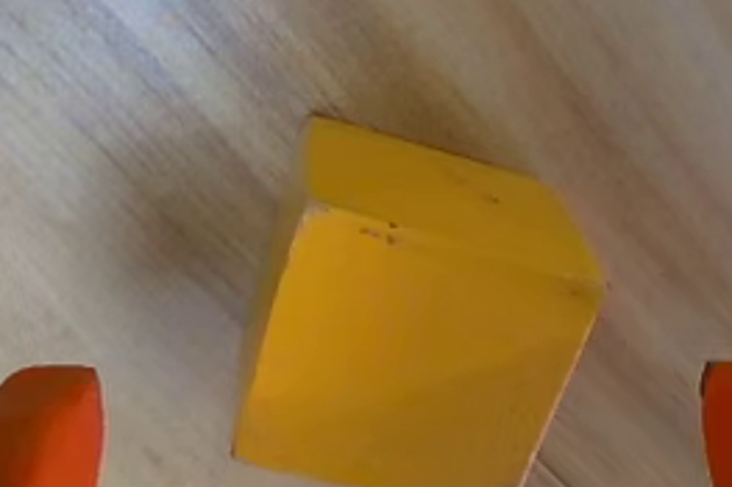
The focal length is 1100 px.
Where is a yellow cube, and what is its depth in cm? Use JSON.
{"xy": [416, 315], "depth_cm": 13.7}
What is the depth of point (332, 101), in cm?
16.6
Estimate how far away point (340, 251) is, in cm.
13.3
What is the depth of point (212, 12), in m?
0.16
